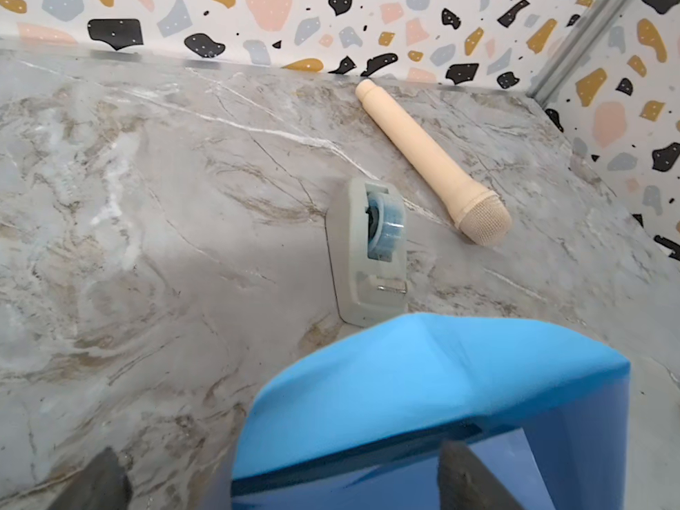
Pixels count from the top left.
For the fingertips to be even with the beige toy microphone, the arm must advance 16.1 inches.
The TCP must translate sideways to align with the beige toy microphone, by 6.3 inches right.
